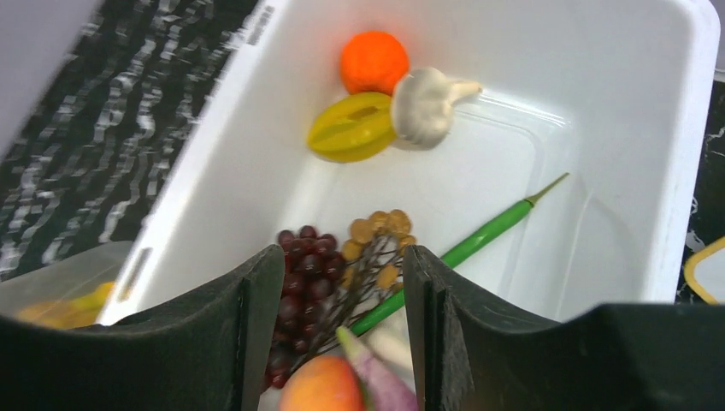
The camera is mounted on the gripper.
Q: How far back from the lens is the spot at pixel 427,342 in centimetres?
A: roughly 9.8 centimeters
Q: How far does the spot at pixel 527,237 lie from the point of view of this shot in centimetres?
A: roughly 35.3 centimeters
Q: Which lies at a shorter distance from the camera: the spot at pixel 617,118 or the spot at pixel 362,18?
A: the spot at pixel 617,118
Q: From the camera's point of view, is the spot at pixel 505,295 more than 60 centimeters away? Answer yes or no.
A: no
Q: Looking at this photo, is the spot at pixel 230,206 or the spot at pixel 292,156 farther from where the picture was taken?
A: the spot at pixel 292,156
